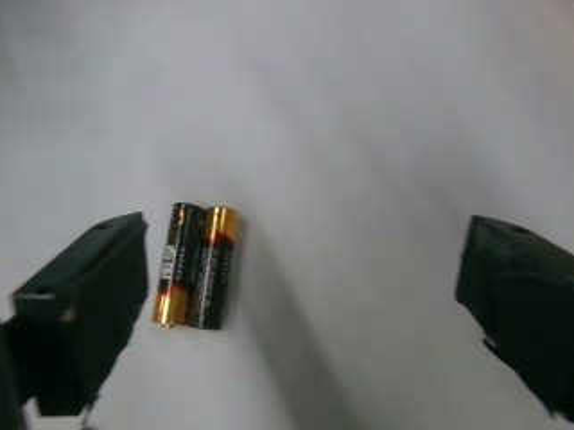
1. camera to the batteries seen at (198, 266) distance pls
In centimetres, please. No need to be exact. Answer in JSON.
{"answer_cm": 15}
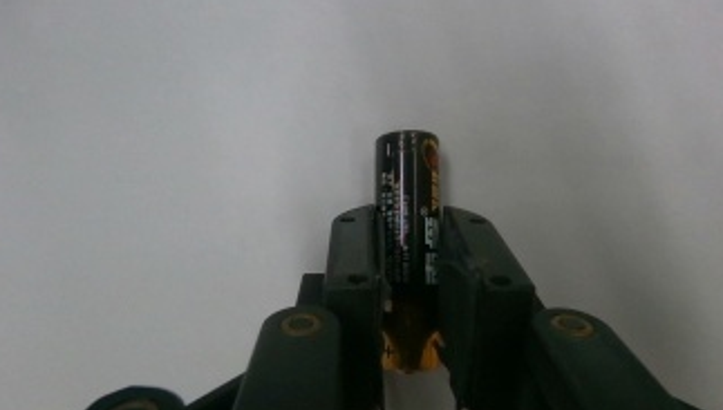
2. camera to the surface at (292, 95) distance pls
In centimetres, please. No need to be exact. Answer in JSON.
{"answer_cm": 12}
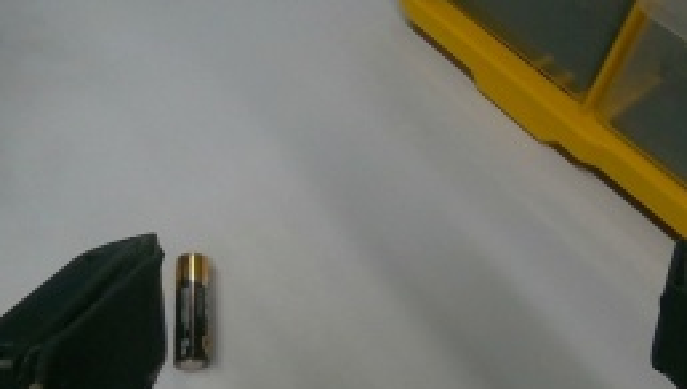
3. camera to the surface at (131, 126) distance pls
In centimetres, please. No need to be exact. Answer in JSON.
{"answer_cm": 31}
